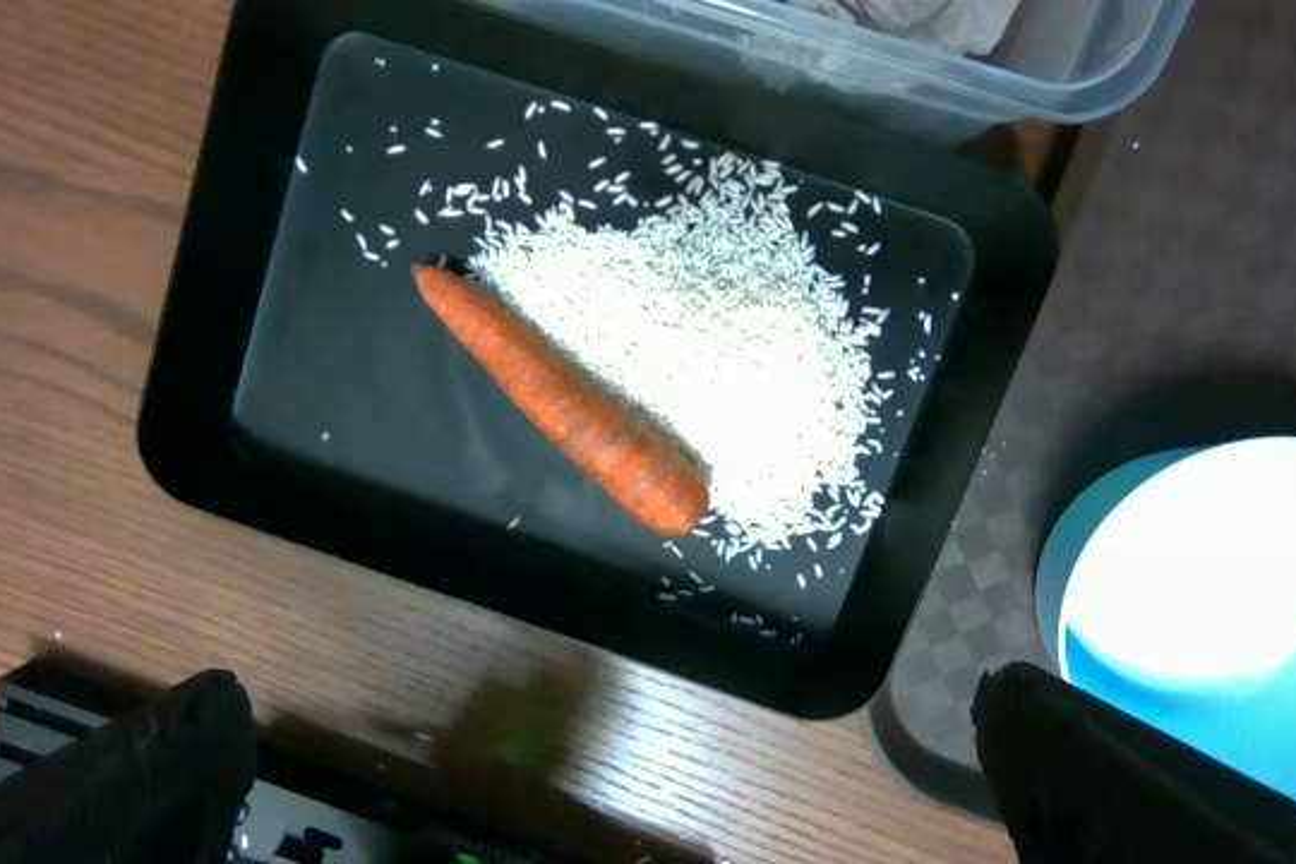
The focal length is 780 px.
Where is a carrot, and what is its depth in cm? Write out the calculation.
Location: (615, 445)
Endpoints: (426, 267), (697, 521)
Apparent size = √((697 - 426)² + (521 - 267)²) = 371 px
Real size ≈ 13.1 cm
Distance = focal length · real size / apparent size = 780 · 13.1 / 371 = 27.5 cm
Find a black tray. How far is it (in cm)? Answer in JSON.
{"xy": [358, 493], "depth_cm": 30.4}
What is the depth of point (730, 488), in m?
0.288
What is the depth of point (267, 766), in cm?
30.9
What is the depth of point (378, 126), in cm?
28.4
